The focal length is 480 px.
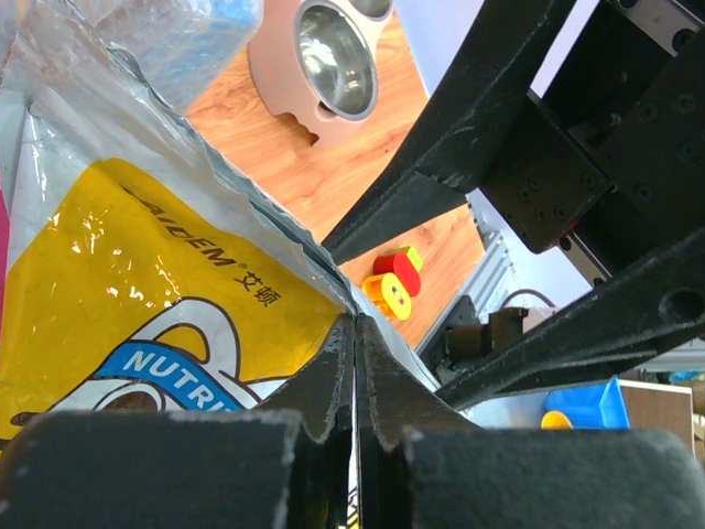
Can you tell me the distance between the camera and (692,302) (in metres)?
0.11

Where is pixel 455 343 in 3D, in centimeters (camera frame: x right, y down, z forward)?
(14.5, 11.1, 67.1)

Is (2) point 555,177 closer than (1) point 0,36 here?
Yes

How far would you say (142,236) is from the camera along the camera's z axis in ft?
0.49

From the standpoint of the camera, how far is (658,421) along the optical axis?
3.23m

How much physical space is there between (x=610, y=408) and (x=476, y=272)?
45.9 centimetres

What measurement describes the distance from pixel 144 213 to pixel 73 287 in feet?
0.10

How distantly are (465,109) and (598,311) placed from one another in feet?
0.23

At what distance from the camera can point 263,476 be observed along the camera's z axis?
3.2 centimetres

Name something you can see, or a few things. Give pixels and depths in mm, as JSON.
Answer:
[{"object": "bag", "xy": [125, 276], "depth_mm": 152}]

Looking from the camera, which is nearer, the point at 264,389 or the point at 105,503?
the point at 105,503

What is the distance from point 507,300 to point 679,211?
0.79 m

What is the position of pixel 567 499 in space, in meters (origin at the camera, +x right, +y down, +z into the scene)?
(0.014, 0.016, 0.031)

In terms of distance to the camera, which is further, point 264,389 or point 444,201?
point 444,201

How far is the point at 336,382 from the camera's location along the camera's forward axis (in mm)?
92

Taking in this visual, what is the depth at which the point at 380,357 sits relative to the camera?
0.348ft

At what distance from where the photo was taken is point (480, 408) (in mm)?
747

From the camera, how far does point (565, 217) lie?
0.549 ft
